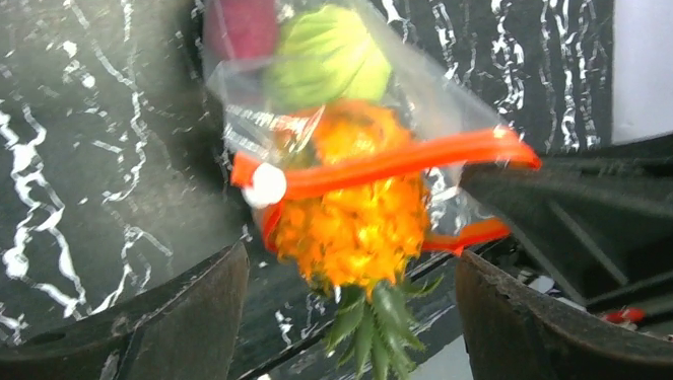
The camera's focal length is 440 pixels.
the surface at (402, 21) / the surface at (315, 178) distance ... 29.3 centimeters
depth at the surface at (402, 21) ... 42.3 centimeters
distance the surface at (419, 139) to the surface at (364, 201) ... 4.9 centimeters
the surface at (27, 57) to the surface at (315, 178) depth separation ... 9.3 centimeters
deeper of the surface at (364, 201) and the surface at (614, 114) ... the surface at (614, 114)
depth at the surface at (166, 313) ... 8.7 centimeters
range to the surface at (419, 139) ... 18.2 centimeters
